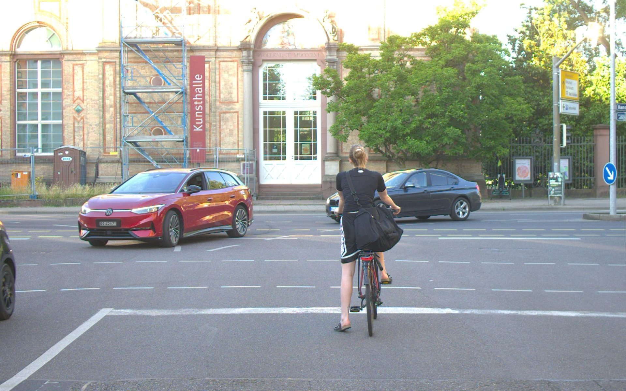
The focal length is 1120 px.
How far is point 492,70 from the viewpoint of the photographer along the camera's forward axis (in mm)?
43054

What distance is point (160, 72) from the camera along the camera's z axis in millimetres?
47647

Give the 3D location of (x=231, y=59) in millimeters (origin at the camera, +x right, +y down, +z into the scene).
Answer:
(-3369, -5598, 47620)

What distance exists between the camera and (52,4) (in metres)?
48.6

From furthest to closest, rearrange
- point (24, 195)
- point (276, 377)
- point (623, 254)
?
point (24, 195) → point (623, 254) → point (276, 377)

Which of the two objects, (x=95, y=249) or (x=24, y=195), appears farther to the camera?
(x=24, y=195)

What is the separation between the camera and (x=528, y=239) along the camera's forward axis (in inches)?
933

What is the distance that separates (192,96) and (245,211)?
79.2 ft

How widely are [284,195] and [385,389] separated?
3913 cm

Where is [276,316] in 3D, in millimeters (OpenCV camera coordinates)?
(-354, 1285, 11592)

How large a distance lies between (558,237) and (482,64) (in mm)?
21693

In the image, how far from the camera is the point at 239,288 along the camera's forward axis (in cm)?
1421

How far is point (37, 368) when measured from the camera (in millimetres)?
8691

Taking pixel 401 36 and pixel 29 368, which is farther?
pixel 401 36

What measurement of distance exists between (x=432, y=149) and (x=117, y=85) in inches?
556

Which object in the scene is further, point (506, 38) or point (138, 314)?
point (506, 38)

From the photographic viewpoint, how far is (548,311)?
486 inches

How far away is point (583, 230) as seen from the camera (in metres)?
26.6

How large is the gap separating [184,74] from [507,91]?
1386 cm

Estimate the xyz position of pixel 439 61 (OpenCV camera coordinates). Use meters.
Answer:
(5.46, -5.52, 47.65)

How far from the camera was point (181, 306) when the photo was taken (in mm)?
12559

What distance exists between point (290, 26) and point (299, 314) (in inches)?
1447

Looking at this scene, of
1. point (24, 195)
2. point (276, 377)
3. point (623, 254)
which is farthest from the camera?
point (24, 195)
